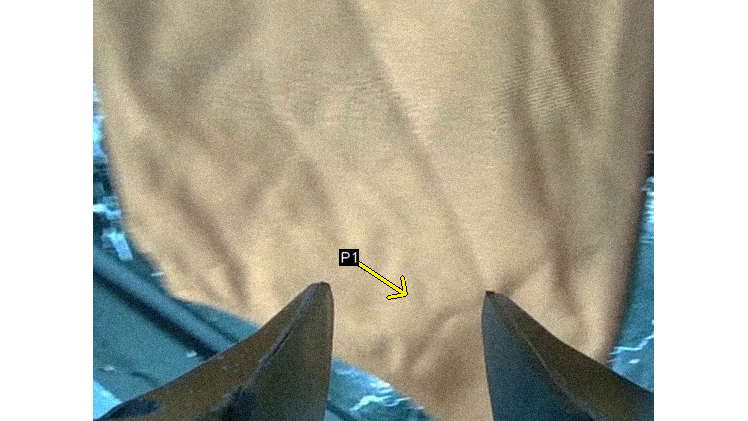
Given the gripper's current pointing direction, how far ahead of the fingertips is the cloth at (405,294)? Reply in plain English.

In the pointing direction, the distance still to close between the jaws and the cloth at (405,294) is 0.047 m.

